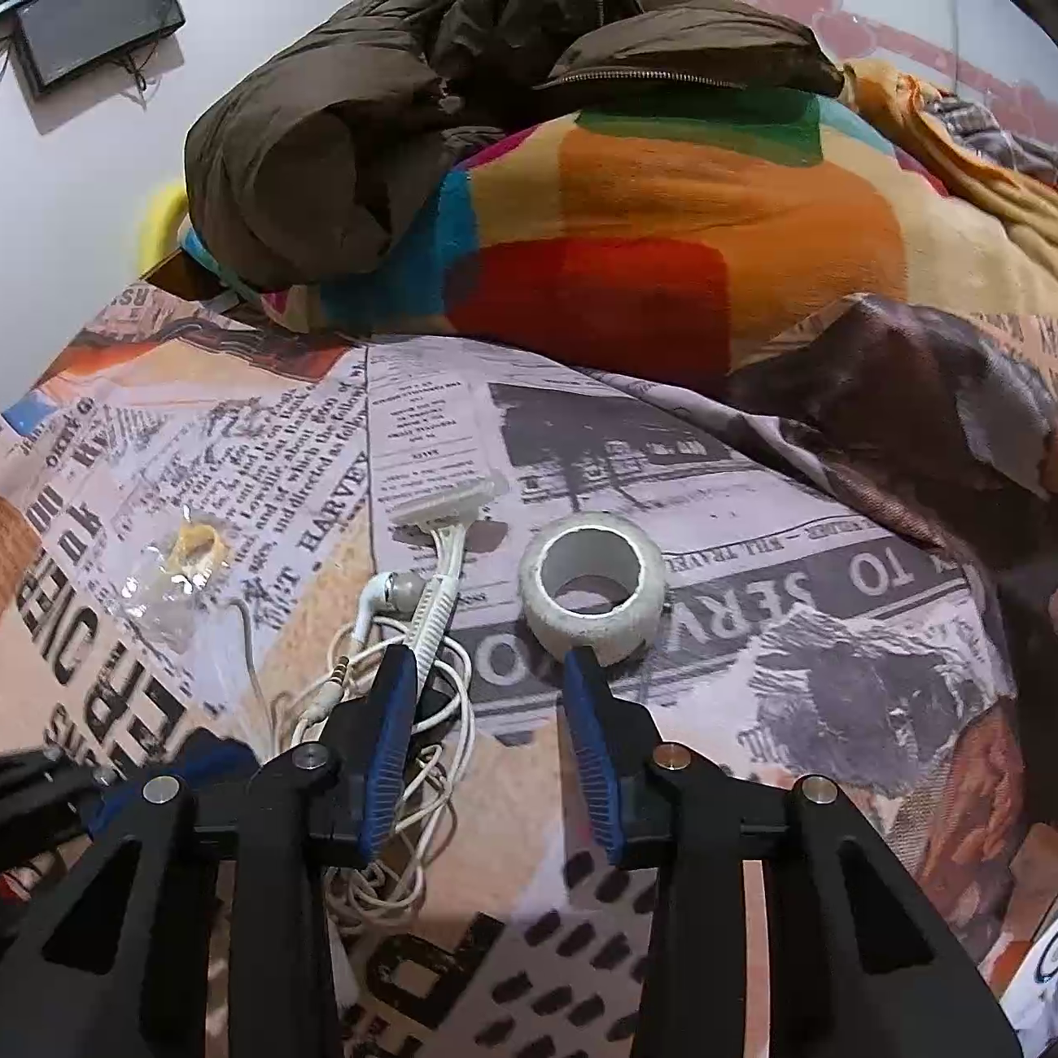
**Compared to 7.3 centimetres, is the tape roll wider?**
No

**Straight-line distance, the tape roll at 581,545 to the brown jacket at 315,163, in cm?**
21.4 centimetres

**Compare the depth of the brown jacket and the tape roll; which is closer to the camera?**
The tape roll

